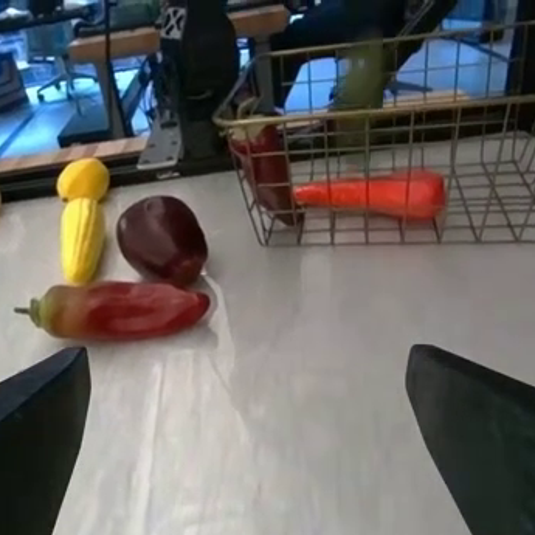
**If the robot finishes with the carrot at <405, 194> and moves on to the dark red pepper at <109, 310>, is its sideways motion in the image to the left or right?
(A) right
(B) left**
B

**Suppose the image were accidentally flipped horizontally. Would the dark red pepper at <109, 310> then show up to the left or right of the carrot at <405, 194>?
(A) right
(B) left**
A

